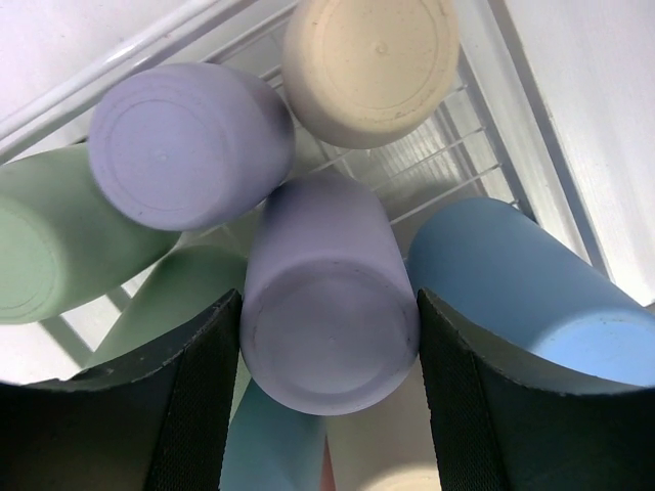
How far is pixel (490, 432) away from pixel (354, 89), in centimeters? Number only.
10.5
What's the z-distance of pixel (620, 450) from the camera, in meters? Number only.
0.046
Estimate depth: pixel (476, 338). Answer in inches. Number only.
3.8
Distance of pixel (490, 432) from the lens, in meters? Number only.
0.075
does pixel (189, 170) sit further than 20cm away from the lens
no
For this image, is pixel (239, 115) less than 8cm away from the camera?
no
